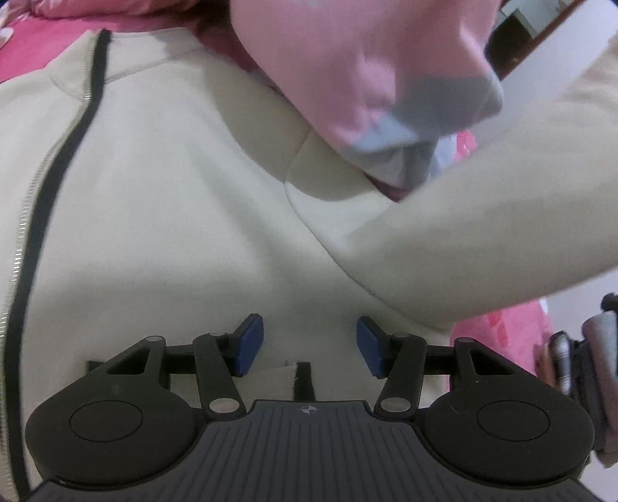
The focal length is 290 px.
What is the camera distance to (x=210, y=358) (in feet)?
0.274

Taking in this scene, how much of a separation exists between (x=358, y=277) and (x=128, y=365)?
147mm

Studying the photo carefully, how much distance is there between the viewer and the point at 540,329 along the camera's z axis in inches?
15.08

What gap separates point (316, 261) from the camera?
0.187m

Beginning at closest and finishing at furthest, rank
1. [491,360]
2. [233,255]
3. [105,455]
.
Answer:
1. [105,455]
2. [491,360]
3. [233,255]

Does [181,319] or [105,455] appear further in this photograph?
[181,319]

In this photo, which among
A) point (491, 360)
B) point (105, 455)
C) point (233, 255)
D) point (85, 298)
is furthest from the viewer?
point (233, 255)

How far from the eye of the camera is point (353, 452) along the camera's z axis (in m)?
0.047

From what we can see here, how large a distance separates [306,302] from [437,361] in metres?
0.097

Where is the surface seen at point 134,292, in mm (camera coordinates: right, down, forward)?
(-93, 18, 130)

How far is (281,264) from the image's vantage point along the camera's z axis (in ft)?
0.581

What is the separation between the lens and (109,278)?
12.5cm

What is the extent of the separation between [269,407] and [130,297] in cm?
10.8

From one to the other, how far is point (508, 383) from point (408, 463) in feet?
0.132

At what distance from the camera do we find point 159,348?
0.274 feet

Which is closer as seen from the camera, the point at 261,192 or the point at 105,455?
the point at 105,455

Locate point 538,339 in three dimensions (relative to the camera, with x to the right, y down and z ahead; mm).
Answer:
(387, 139, 366)

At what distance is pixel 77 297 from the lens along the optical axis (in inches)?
4.42

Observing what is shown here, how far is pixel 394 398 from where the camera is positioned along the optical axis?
6.4 cm

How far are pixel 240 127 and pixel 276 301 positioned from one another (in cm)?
13.7

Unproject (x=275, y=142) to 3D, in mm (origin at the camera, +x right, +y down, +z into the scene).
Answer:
(-29, -91, 215)

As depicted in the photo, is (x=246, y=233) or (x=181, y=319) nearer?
(x=181, y=319)

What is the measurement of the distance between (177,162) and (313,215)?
0.101m
